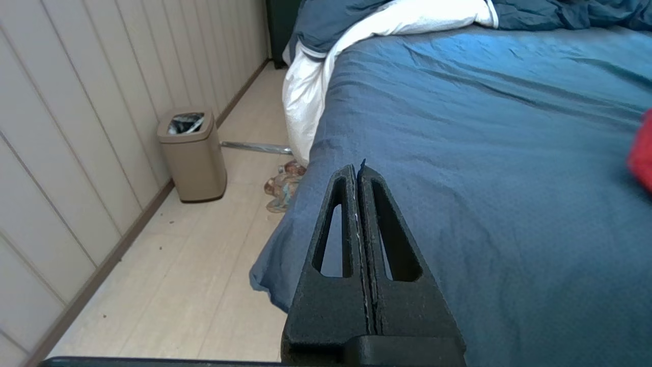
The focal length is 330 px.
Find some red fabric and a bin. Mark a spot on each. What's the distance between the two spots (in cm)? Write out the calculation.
Red fabric: pixel (639, 161), depth ≈ 38.0 cm
Bin: pixel (189, 139), depth ≈ 94.1 cm
Difference across the image ≈ 75.6 cm
Depth difference = 94.1 - 38.0 = 56.1 cm
Total distance = sqrt(difference across the image^2 + depth difference^2) = sqrt(75.6^2 + 56.1^2) = 94.1 cm
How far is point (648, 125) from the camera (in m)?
0.401
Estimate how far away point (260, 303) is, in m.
0.785
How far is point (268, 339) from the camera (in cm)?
72.2
